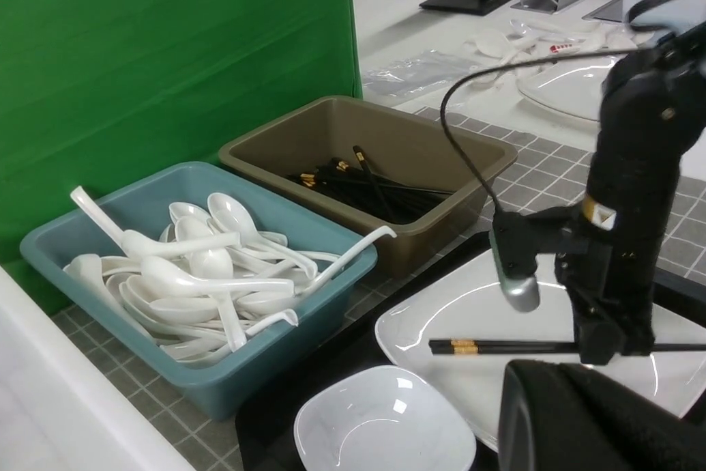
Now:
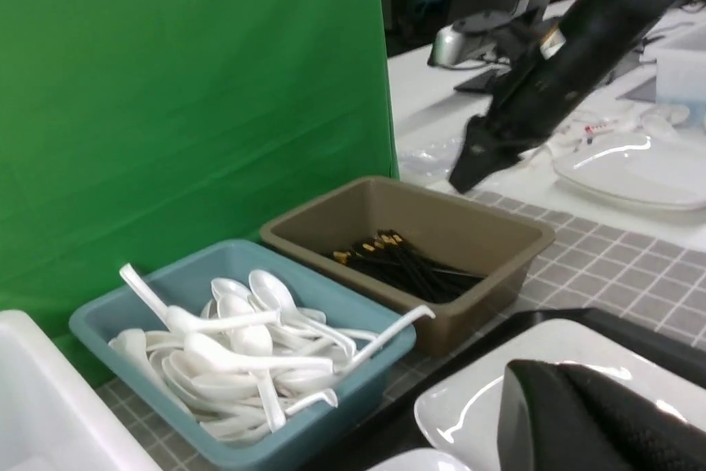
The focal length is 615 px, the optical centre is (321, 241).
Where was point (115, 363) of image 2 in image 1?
[71, 289]
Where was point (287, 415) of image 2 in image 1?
[248, 335]
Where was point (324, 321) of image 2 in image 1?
[285, 243]
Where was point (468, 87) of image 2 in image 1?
[435, 4]
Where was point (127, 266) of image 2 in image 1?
[79, 189]
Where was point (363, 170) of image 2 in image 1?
[326, 89]
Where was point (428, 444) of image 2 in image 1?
[387, 360]
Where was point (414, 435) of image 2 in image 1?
[374, 352]
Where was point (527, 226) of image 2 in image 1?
[490, 146]
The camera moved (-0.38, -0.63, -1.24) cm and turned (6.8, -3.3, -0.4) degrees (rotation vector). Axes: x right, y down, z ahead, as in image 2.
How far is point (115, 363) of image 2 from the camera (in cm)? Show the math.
Match in image 1: (71, 289)
Lens distortion: small
Corrected for the turn = (71, 289) rotated by (-6.8, 3.3, 0.4) degrees = (107, 360)
Disparity in x = 107 − 115 = -8 px, too small to triangulate
Estimated depth ≈ 58.2 cm
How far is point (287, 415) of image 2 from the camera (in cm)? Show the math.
Match in image 1: (248, 335)
Lens distortion: small
Corrected for the turn = (248, 335) rotated by (-6.8, 3.3, 0.4) degrees = (281, 410)
Disparity in x = 281 − 287 = -6 px, too small to triangulate
Estimated depth ≈ 51.1 cm
